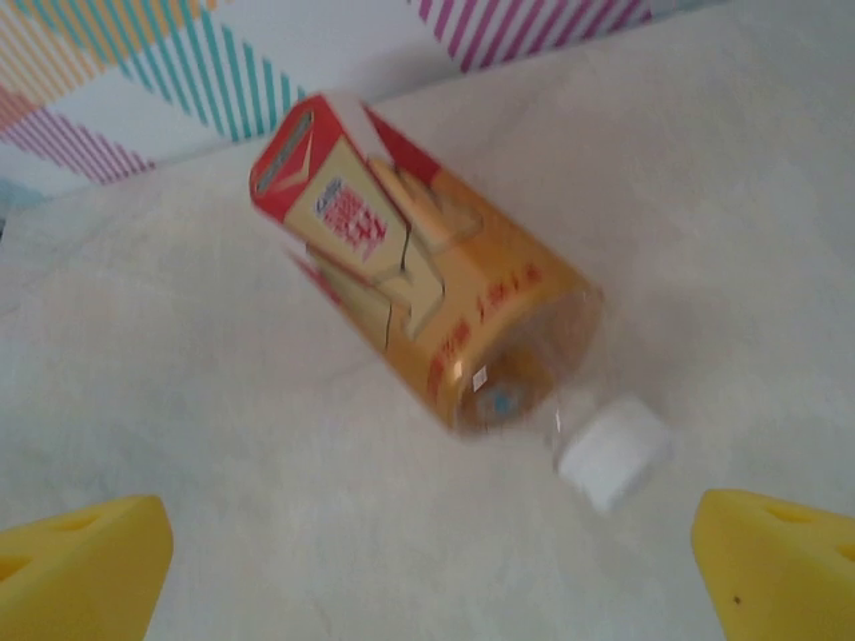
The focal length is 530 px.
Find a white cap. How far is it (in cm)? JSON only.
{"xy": [624, 440], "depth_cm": 14.0}
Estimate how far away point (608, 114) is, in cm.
20.6
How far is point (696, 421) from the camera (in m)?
0.167
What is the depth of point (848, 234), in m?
0.155
